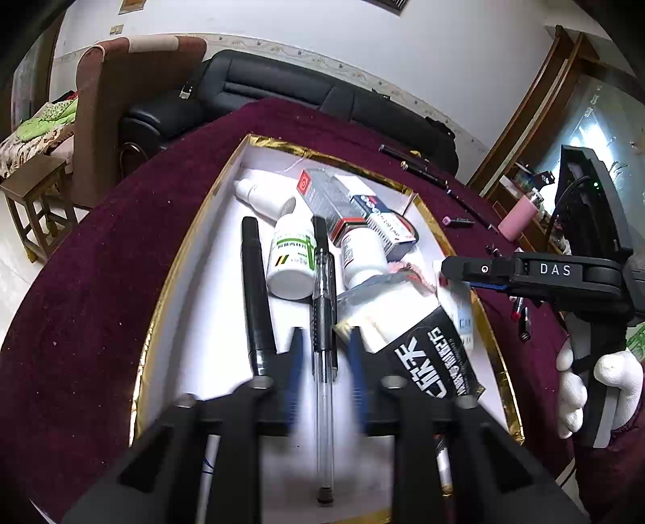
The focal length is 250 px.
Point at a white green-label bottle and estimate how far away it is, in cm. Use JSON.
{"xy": [292, 258], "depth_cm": 14.9}
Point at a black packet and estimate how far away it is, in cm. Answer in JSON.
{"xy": [435, 355], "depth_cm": 11.4}
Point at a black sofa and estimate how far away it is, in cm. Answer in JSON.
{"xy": [282, 89], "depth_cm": 111.8}
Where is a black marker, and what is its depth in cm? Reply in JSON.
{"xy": [256, 290], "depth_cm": 14.2}
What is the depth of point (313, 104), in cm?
119.5
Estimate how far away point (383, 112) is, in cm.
125.8
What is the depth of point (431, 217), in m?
0.265
